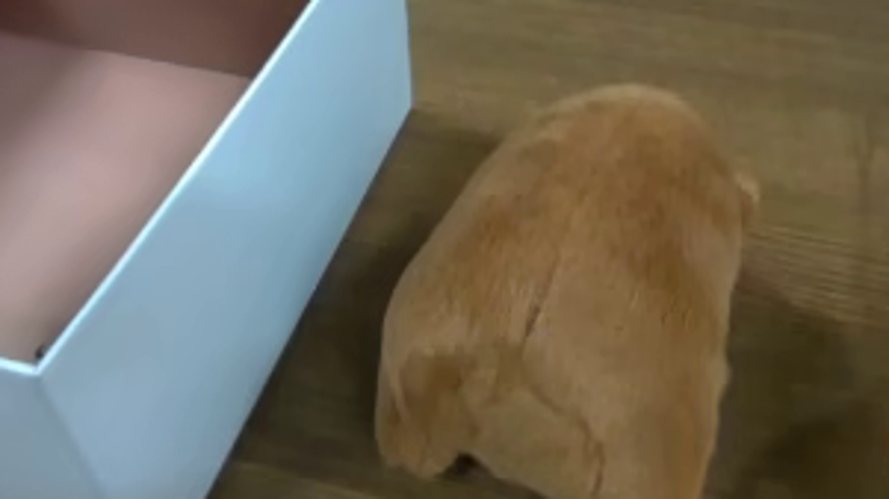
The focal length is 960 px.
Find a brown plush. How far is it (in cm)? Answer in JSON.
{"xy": [553, 361], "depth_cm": 19.6}
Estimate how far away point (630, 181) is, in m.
0.203
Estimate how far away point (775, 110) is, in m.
0.355
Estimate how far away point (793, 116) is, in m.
0.352
